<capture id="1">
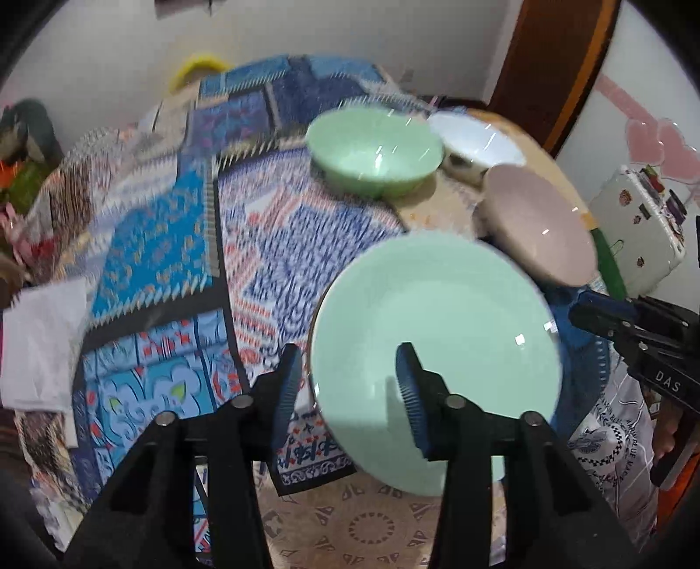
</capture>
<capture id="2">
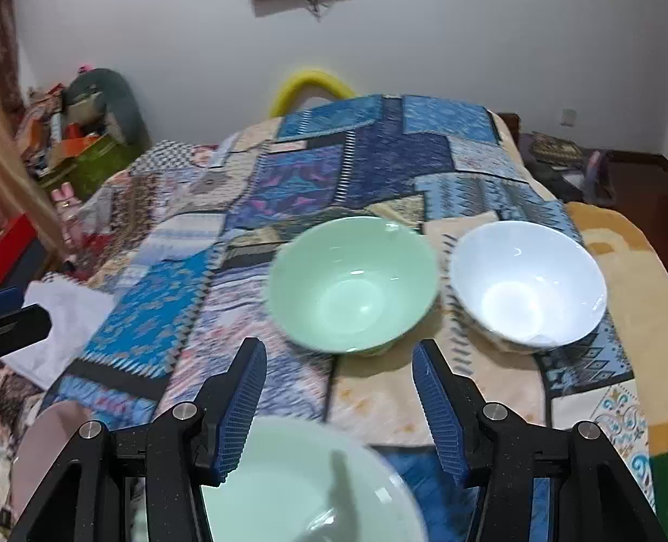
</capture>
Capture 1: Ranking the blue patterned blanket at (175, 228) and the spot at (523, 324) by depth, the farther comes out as the blue patterned blanket at (175, 228).
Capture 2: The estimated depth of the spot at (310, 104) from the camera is 140 cm.
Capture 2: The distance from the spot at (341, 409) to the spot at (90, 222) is 102 cm.
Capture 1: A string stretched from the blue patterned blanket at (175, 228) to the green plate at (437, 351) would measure 29 cm.
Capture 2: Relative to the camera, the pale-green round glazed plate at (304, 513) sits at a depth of 18 cm.
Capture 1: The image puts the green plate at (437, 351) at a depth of 19 cm.
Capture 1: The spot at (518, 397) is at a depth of 16 cm.
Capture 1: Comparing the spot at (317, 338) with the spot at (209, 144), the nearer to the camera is the spot at (317, 338).
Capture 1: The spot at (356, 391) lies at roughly 16 cm from the camera.
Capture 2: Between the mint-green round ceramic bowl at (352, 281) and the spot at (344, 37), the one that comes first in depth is the mint-green round ceramic bowl at (352, 281).
